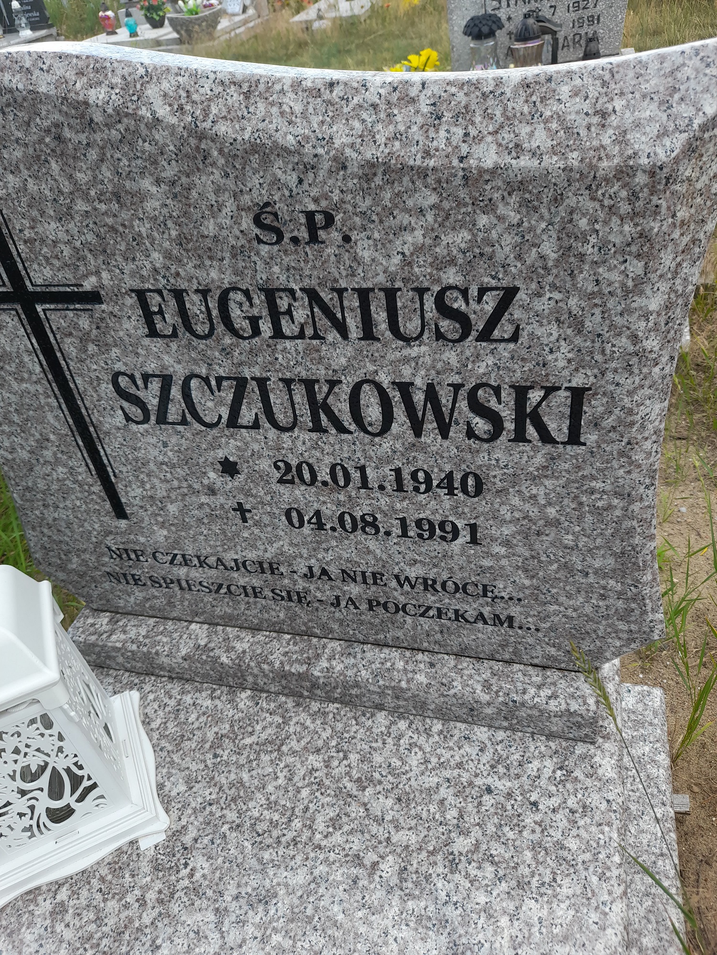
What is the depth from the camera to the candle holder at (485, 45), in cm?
253.0
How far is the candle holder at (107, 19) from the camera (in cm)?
501.3
